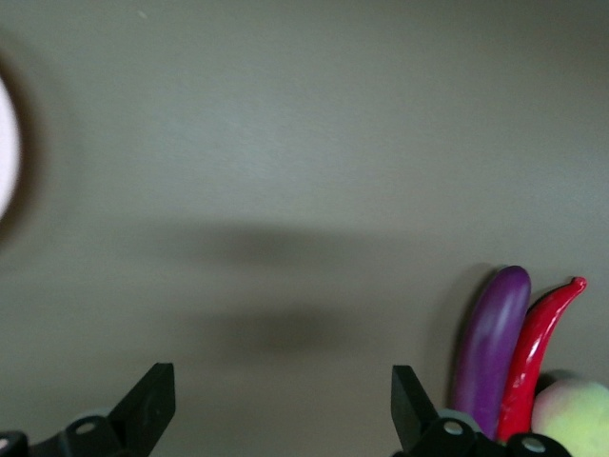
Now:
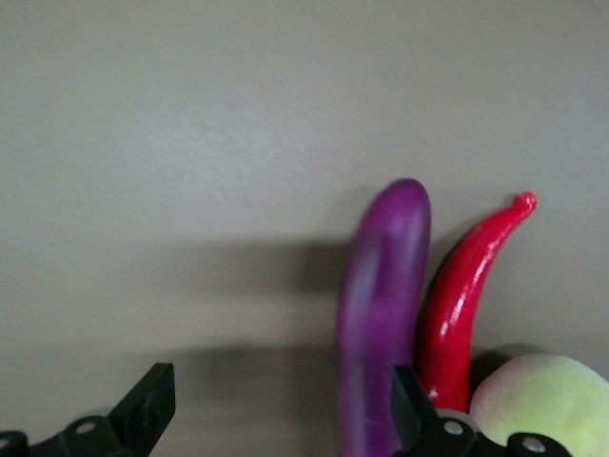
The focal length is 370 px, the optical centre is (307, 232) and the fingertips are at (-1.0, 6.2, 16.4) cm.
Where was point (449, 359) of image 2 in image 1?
[527, 378]
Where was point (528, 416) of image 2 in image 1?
[577, 415]
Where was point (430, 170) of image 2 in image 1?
[524, 257]
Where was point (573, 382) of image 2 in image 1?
[604, 398]
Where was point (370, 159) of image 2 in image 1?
[489, 247]
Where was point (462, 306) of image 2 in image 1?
[537, 346]
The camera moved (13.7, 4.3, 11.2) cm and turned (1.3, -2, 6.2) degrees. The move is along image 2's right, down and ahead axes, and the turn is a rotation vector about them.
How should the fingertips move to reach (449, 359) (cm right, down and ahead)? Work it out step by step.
In image 1: (527, 378)
Lens distortion: small
With the camera's turn undone = (527, 378) rotated by (-1.3, 2, -6.2) degrees = (562, 365)
Shift in x = 562 - 449 = 113 px
Pixels from centre = 562 - 307 = 255 px
Depth = (focal length * move right - pixels from centre * move ahead) / shift = (370 * 13.7 - 255 * 11.2) / 113 = (5069 - 2856) / 113 = 2213 / 113 = 19.6 cm
Right of the camera = (x - centre x) * depth / focal length = (449 - 307) * 19.6 / 370 = 7.5 cm
Down from the camera = (y - centre y) * depth / focal length = (359 - 232) * 19.6 / 370 = 6.7 cm
From the fingertips = (right, down, depth) - fingertips = (7.5, 6.7, 19.6) - (-1.0, 6.2, 16.4) = (8.5, 0.5, 3.2) cm
Would closing now pinch that exact spot? no
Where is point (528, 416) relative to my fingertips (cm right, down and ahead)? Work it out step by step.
In image 1: (577, 415)
Lens distortion: small
With the camera's turn undone = (577, 415) rotated by (-1.3, 2, -6.2) degrees = (620, 399)
Shift in x = 620 - 528 = 92 px
Pixels from centre = 620 - 307 = 313 px
Depth = (focal length * move right - pixels from centre * move ahead) / shift = (370 * 13.7 - 313 * 11.2) / 92 = (5069 - 3505.6) / 92 = 1563.4 / 92 = 17.0 cm
Right of the camera ~ 10.3 cm
Down from the camera ~ 8.6 cm
From the fingertips = (right, down, depth) - fingertips = (10.3, 8.6, 17.0) - (-1.0, 6.2, 16.4) = (11.3, 2.4, 0.6) cm
Would closing now pinch that exact spot? no
